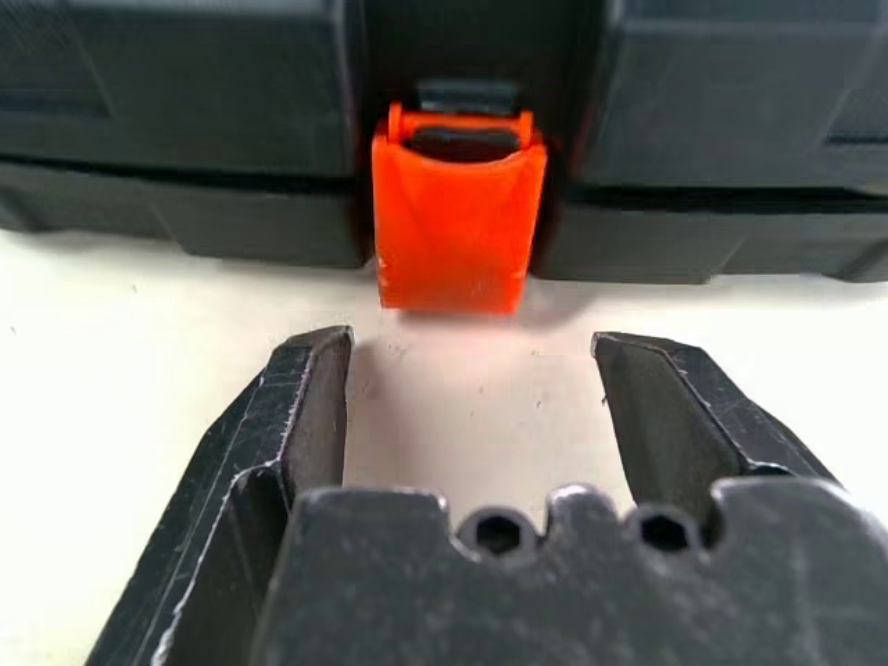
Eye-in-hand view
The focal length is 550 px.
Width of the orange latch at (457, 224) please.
1.0 in
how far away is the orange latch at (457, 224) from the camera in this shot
3.4 in
